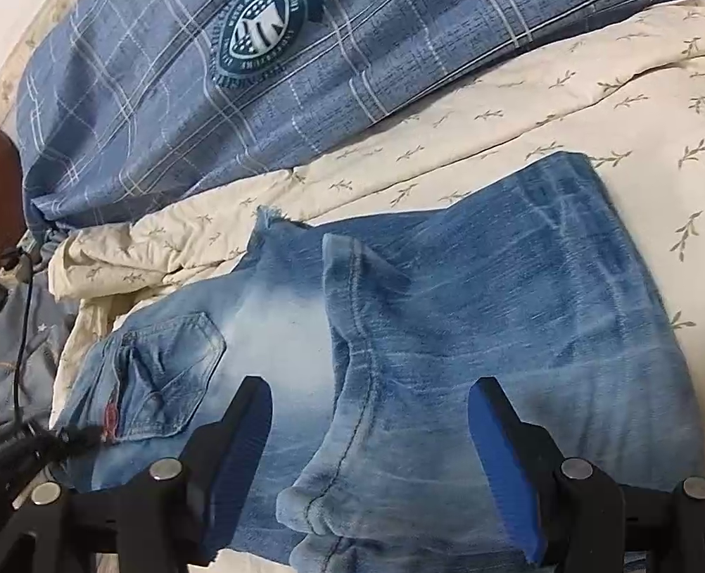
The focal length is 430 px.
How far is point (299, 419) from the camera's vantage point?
217 mm

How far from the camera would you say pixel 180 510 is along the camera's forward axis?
0.234 feet

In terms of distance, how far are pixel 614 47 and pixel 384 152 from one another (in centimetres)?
22.1

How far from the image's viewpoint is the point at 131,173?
1.544 feet

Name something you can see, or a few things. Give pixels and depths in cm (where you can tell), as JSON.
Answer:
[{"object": "black cable", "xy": [26, 318]}, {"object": "round crest", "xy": [262, 30], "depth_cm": 39.3}]

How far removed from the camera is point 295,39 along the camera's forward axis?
0.405m

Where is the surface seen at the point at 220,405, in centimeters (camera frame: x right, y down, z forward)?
(-8.1, 7.3, 24.9)

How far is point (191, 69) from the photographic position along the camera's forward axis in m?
0.457

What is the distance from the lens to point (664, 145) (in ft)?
0.606

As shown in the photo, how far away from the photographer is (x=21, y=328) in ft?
1.578

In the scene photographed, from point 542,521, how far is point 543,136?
26.5 cm

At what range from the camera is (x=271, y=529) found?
170 mm

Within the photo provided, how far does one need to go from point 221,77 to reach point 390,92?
190 millimetres

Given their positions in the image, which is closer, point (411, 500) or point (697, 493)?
point (697, 493)

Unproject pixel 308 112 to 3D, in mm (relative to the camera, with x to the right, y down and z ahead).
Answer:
(-45, -175, 413)

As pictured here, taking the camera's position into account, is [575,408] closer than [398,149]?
Yes

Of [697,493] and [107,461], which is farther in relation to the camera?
[107,461]

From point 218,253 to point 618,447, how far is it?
425 mm
